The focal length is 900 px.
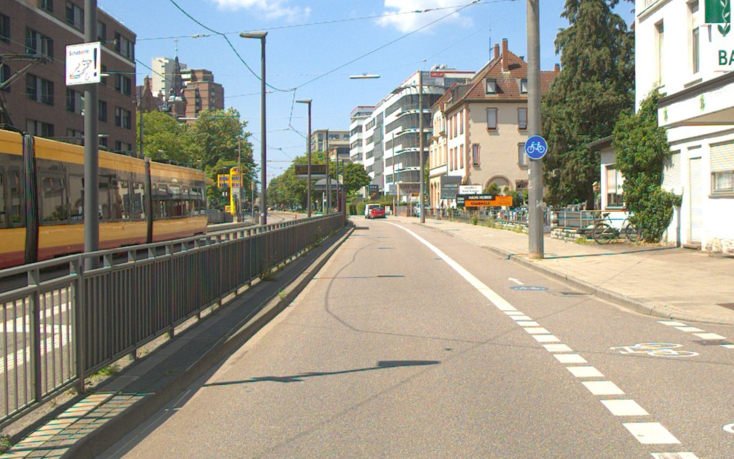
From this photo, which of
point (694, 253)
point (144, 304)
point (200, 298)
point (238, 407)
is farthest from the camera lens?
point (694, 253)

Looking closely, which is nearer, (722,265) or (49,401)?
(49,401)

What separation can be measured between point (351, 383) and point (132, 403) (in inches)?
75.9

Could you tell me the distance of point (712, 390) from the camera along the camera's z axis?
6.91 meters

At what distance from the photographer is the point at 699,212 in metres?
24.4

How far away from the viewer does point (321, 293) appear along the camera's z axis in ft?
51.6

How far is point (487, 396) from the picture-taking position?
6943 mm

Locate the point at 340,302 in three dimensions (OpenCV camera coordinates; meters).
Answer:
(-0.42, 1.09, 14.19)

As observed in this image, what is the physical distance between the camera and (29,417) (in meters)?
5.68

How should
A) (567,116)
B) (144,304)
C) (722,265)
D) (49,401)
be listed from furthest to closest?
(567,116), (722,265), (144,304), (49,401)

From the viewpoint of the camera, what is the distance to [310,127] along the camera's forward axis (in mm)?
30154

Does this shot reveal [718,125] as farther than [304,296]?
Yes

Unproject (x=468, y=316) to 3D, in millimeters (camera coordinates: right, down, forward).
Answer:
(1399, 1129, 12257)

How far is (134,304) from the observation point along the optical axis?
25.9ft

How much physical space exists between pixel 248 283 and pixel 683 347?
7609mm

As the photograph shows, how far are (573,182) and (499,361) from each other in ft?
134

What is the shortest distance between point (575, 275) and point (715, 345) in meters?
9.36

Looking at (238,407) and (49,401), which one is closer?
(49,401)

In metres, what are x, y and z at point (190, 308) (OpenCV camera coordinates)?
(-1.97, 0.84, 10.17)

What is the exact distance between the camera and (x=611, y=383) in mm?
7287

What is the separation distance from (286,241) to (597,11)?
3365cm

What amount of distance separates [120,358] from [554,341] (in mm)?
4659

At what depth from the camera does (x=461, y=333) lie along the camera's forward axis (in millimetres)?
10458
